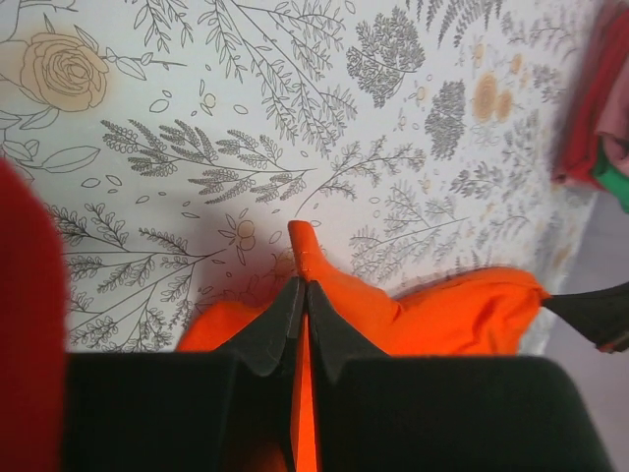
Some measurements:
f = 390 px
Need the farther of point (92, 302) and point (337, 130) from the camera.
point (337, 130)

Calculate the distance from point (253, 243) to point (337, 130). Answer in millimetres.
about 84 millimetres

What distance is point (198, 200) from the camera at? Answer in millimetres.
about 184 millimetres

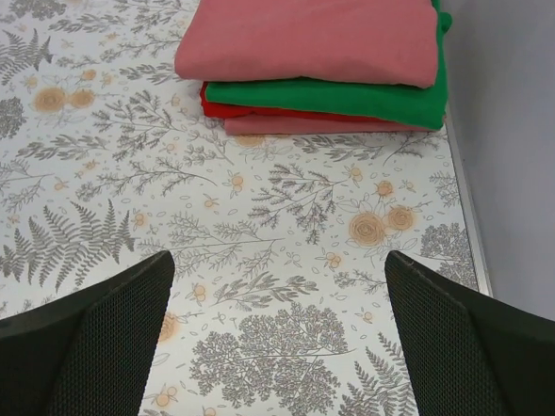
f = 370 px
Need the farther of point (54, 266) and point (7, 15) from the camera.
point (7, 15)

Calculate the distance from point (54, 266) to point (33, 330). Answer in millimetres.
about 377 millimetres

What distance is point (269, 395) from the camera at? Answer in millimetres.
about 346 millimetres

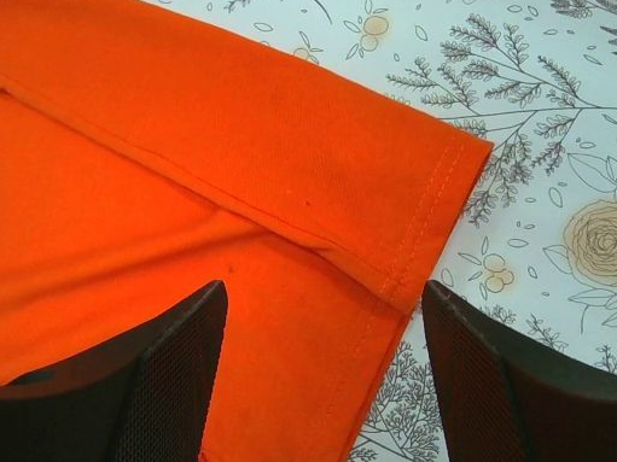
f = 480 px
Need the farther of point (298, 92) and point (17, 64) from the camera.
point (17, 64)

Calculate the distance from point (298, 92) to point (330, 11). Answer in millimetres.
about 52 millimetres

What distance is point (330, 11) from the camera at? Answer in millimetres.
about 255 millimetres

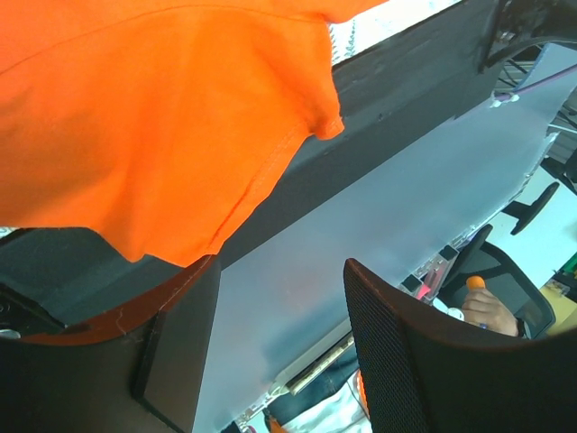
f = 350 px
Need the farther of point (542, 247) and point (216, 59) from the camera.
point (542, 247)

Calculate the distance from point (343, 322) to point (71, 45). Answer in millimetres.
about 539 millimetres

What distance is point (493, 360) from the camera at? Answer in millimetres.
about 44 millimetres

